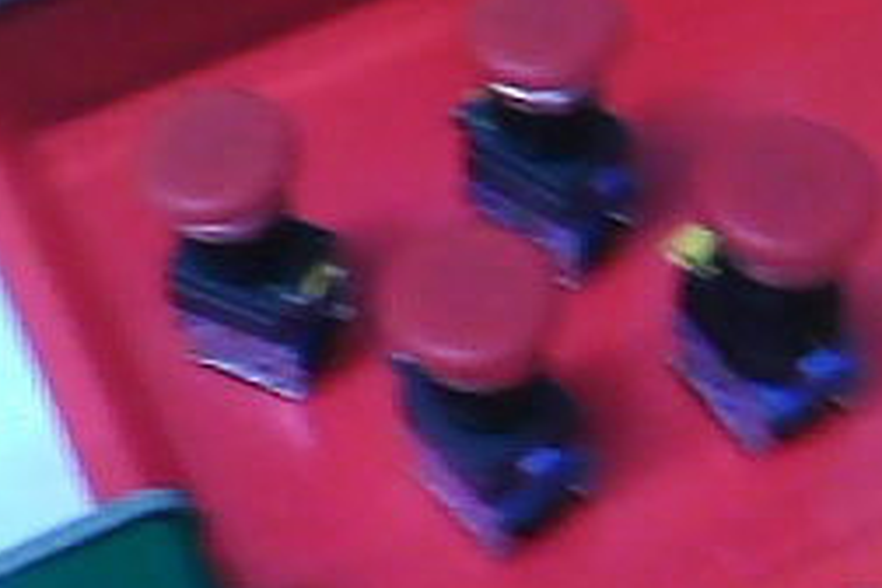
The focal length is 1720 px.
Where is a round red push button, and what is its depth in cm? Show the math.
Location: (792, 197)
Endpoints: (705, 201), (880, 201)
Apparent size = 880 - 705 = 175 px
Physical size ~ 3.5 cm
Distance from the camera = focal length * physical size / apparent size = 1720 * 3.5 / 175 = 34.4 cm
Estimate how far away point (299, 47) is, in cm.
50.2
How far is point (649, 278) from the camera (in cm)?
44.0
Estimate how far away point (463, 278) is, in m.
0.35
